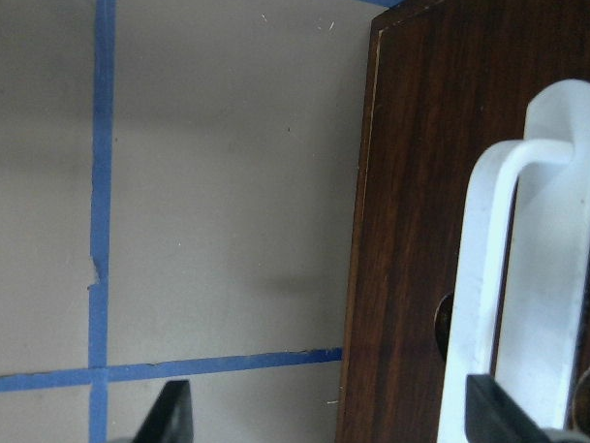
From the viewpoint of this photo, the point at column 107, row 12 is 23.9 centimeters away.
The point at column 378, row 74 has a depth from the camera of 28.5 centimeters.
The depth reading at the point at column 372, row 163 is 28.7 centimeters.
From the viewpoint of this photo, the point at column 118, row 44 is 24.3 centimeters away.
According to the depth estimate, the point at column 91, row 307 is 25.6 centimeters from the camera.
